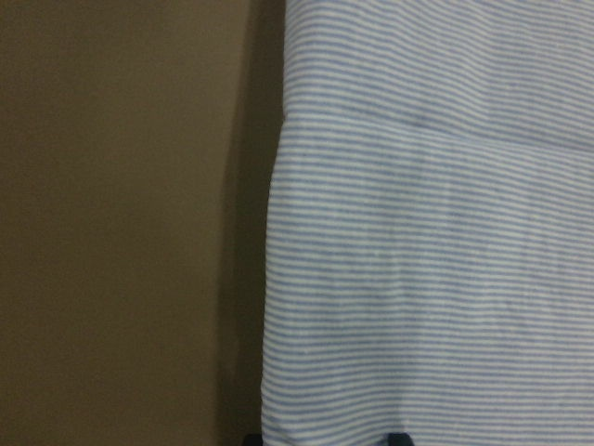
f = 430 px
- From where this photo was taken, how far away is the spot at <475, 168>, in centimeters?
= 16.1
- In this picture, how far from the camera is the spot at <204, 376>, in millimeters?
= 148
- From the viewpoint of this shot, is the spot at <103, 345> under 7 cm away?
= No.
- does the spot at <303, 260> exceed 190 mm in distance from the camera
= No.
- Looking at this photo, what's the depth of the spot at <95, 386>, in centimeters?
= 14.1
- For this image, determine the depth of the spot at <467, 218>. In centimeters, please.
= 15.9
